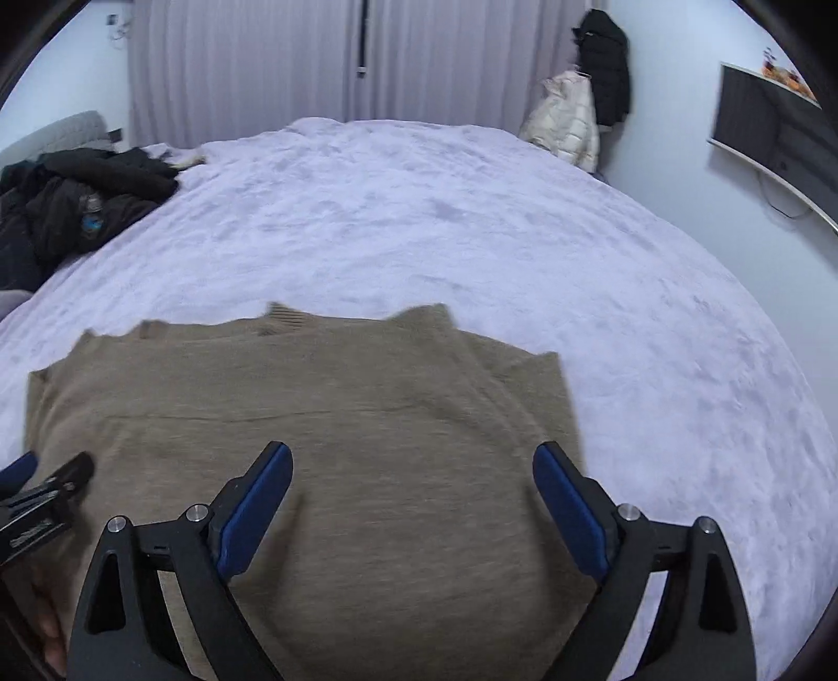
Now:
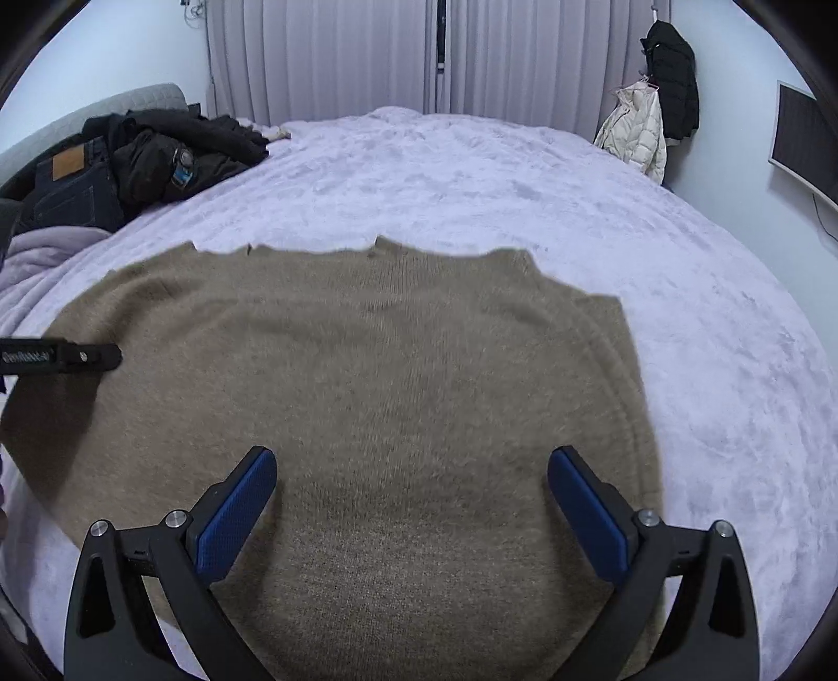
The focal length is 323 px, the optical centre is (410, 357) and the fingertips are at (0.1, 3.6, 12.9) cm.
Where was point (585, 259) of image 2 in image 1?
[516, 295]
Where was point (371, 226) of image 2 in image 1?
[269, 281]
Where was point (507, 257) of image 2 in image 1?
[418, 320]
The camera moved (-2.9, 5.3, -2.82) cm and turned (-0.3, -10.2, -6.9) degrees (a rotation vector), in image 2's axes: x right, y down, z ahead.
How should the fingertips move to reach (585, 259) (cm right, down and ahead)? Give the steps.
Same point in image 1: (516, 295)
Lens distortion: too large to triangulate
Estimated depth: about 26.0 cm
Right of the camera: about 16.4 cm
Down from the camera: about -9.2 cm
From the fingertips = (right, down, depth) - fingertips = (16.4, -9.2, 26.0) - (0.1, 3.6, 12.9) = (16.3, -12.8, 13.1) cm
Would the fingertips close on that exact spot? no
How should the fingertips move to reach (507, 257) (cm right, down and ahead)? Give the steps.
Same point in image 1: (418, 320)
Lens distortion: too large to triangulate
Estimated depth: about 23.1 cm
Right of the camera: about 7.4 cm
Down from the camera: about -7.7 cm
From the fingertips = (right, down, depth) - fingertips = (7.4, -7.7, 23.1) - (0.1, 3.6, 12.9) = (7.3, -11.3, 10.2) cm
Would the fingertips close on that exact spot? no
